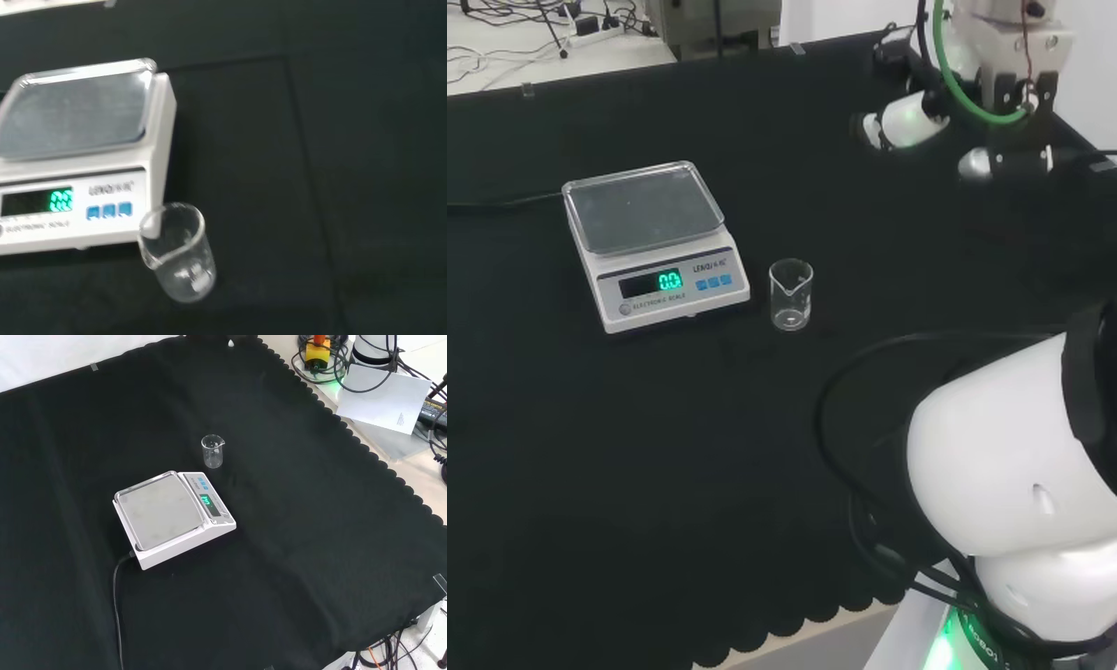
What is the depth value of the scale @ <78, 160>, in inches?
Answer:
17.6
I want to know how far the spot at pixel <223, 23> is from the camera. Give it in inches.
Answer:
29.8
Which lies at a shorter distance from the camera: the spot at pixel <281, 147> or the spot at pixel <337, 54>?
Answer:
spot at pixel <281, 147>
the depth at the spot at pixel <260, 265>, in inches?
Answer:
15.2
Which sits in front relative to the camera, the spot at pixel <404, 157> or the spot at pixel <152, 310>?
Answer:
spot at pixel <152, 310>
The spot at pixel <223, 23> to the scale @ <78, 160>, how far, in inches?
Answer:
16.7
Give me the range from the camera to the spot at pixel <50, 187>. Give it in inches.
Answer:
17.3
